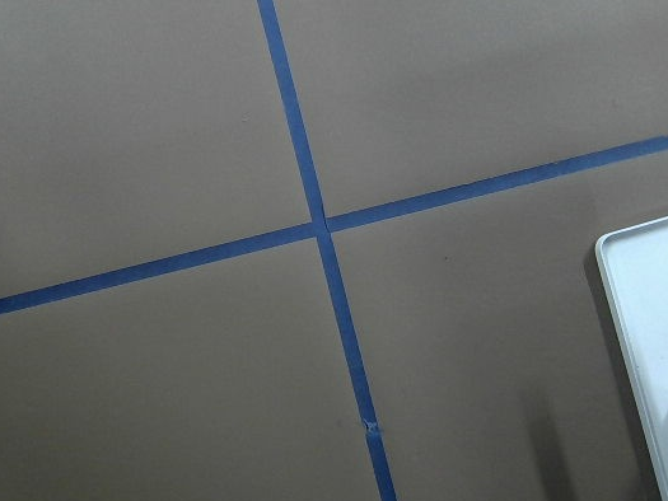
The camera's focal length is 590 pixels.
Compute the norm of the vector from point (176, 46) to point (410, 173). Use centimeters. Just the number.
17.2
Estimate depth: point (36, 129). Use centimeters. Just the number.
37.4
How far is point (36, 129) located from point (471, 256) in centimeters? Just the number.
29.3
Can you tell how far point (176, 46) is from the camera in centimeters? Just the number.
37.9
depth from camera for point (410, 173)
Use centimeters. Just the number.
38.6
